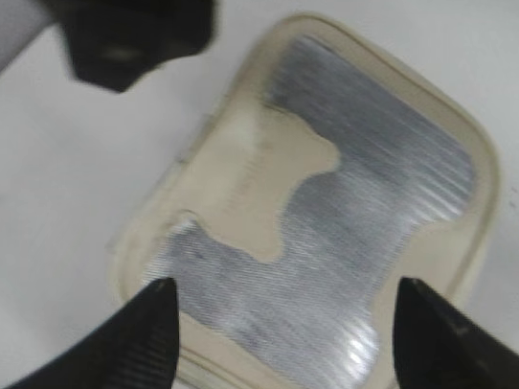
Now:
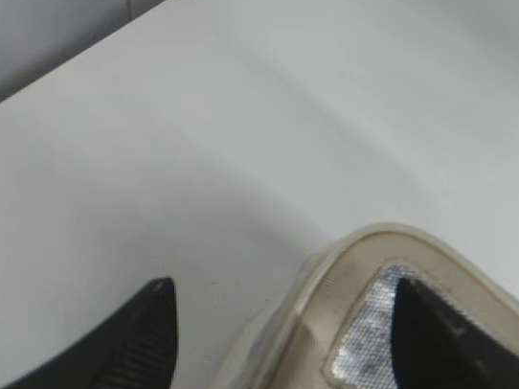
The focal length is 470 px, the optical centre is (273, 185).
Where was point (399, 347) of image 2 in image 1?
on the gripper
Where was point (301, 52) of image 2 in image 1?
out of view
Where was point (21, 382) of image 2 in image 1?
on the gripper
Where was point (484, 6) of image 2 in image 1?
out of view
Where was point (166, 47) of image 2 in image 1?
out of view
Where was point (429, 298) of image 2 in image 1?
on the gripper
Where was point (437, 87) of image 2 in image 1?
out of view
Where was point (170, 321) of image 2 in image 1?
on the gripper
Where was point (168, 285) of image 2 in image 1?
on the gripper
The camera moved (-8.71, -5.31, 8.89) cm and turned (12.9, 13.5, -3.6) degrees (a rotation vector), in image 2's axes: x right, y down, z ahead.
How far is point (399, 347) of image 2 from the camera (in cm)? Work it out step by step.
Same point in image 1: it moves with the camera, so can't triangulate
Depth by eye ≈ 11.2 cm
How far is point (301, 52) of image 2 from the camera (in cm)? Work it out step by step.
Same point in image 1: out of view, so can't triangulate
Depth by eye ≈ 37.7 cm
